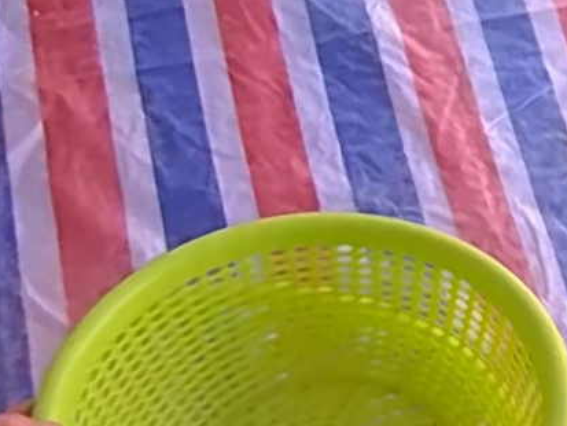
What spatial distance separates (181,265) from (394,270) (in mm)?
153

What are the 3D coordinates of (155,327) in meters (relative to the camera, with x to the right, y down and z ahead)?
(-0.083, 0.080, 0.603)

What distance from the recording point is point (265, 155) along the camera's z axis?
1.23m

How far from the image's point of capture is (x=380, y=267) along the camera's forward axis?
0.64 metres

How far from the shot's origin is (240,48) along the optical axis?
132.9 cm

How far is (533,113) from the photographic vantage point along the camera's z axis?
4.042 feet

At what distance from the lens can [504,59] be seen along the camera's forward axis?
1282 millimetres

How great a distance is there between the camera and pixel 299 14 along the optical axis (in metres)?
1.33

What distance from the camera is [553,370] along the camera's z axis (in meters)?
0.49

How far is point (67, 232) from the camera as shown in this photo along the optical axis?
1.22m

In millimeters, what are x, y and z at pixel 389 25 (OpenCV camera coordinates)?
(168, -281, 1316)

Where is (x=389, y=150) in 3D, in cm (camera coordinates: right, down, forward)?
(15.6, -8.8, 122.1)

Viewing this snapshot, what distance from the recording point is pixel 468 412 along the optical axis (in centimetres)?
61.2
